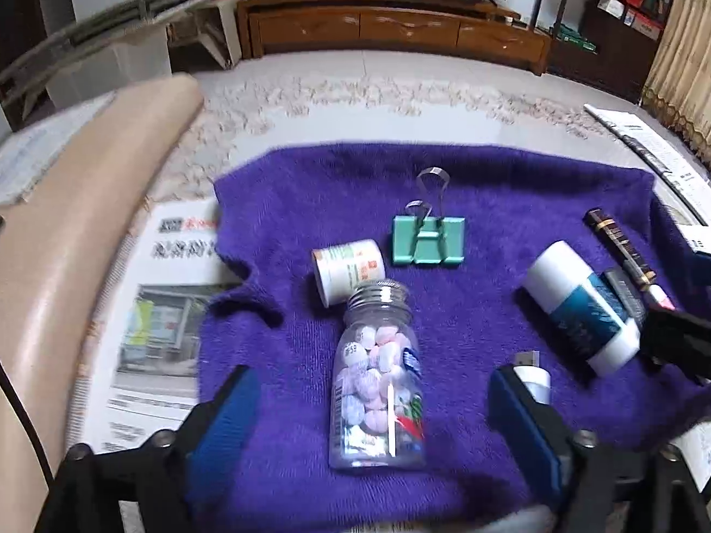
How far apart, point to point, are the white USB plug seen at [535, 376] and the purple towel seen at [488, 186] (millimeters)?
It comes to 150 mm.

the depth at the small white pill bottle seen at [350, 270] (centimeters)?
15.6 cm, roughly.

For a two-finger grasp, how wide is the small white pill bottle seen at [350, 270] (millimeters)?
The small white pill bottle seen at [350, 270]: about 33 mm.

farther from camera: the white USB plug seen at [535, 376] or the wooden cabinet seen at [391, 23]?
The wooden cabinet, it's more distant.

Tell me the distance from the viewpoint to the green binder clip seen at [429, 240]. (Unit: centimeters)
I'd estimate 18.9 cm.

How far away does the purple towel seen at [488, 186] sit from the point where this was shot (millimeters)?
Roughly 233 mm.

